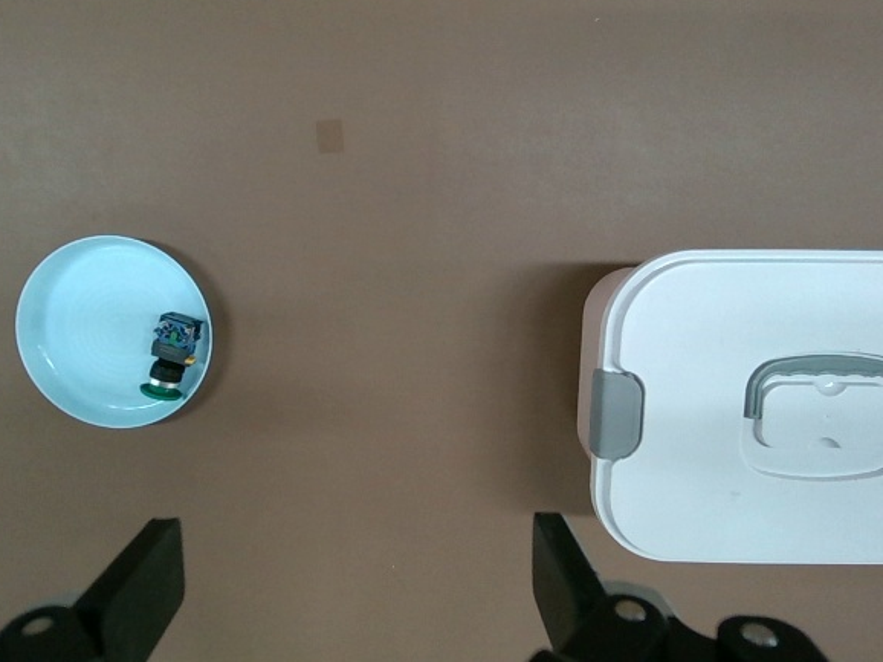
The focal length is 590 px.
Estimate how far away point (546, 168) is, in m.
0.553
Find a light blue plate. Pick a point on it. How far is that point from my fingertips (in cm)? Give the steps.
Where the fingertips would meet: at (361, 525), depth ~ 16.4 cm
Light blue plate: at (93, 301), depth ~ 56.8 cm
Ahead = object depth - fingertip depth = 56.8 - 16.4 = 40.4 cm
Right of the fingertips ~ -28.4 cm
Down from the fingertips ~ -6.2 cm
Distance = sqrt(ahead**2 + right**2 + down**2) = sqrt(40.4**2 + (-28.4)**2 + (-6.2)**2) = 49.8 cm
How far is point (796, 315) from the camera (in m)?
0.419
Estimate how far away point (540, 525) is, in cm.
13.9
